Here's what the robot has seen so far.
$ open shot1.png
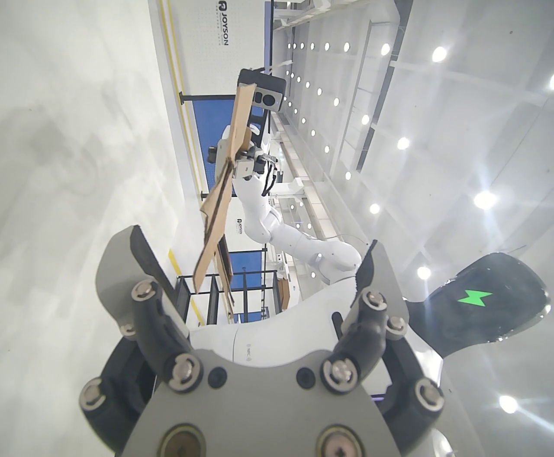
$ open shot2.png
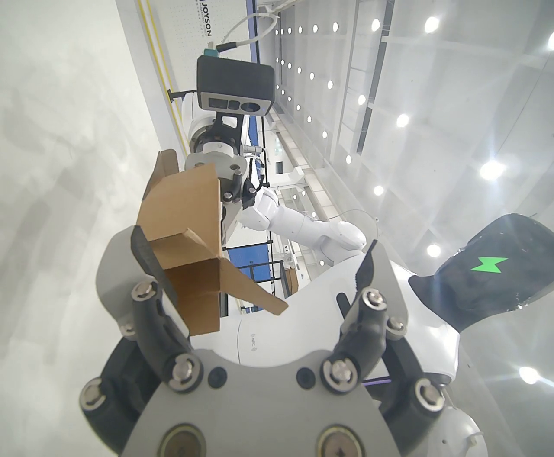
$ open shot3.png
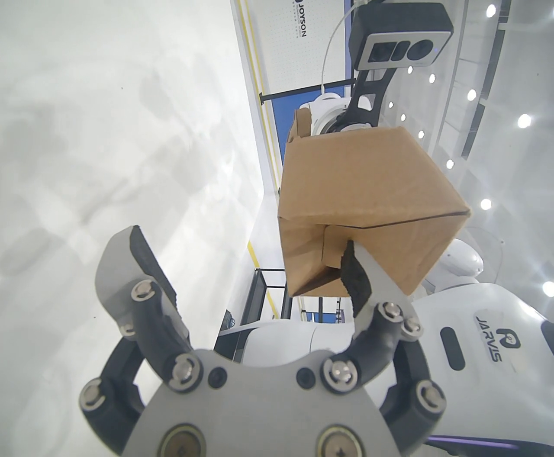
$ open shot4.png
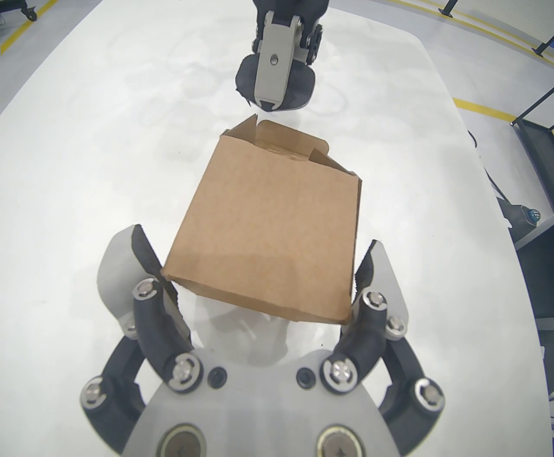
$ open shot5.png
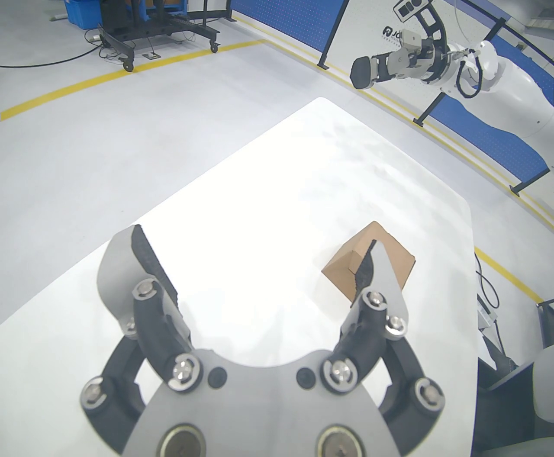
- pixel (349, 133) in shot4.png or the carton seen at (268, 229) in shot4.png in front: the carton seen at (268, 229) in shot4.png
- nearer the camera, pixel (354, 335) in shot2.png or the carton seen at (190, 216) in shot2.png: pixel (354, 335) in shot2.png
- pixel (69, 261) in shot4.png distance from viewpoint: 0.15 metres
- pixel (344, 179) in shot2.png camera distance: 5.58 metres
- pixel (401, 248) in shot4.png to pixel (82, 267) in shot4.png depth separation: 0.05 metres
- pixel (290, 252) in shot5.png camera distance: 0.33 metres
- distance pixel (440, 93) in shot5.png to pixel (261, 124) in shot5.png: 2.21 metres
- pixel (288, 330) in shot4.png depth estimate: 0.16 metres
